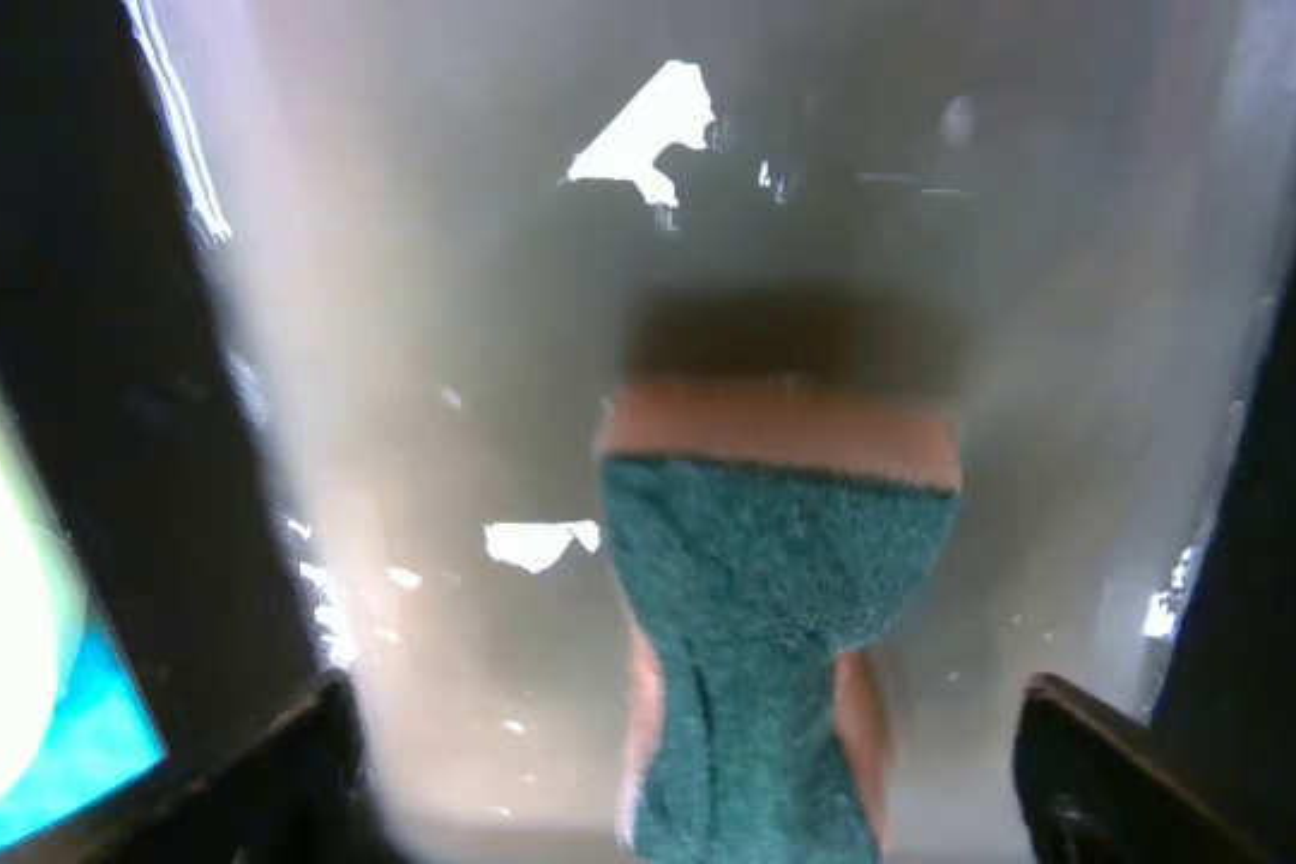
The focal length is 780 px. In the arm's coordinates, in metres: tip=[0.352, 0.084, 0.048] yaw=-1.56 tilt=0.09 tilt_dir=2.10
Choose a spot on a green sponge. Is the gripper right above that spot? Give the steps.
Green sponge: pixel (774, 555)
Spot straight below the gripper: (697, 577)
Offset right in the image ≈ 0.011 m
Offset up in the image ≈ 0.006 m
Image right, in the arm's axes = (cos(yaw), sin(yaw)) = (cos(-1.56), sin(-1.56)) = (0.011, -1.000)
Image up, in the arm's axes = (-sin(yaw), cos(yaw)) = (1.000, 0.011)
Move = offset right × image right + offset up × image up = 0.011 × (0.011, -1.000) + 0.006 × (1.000, 0.011) = (0.006, -0.011) m
New position = tip + move = (0.352, 0.084) + (0.006, -0.011) = (0.358, 0.073) m
Distance to move = √(0.006² + (-0.011)²) = 0.013 m
Lined up (within 0.02 m)? 0.013 < 0.02, so yes
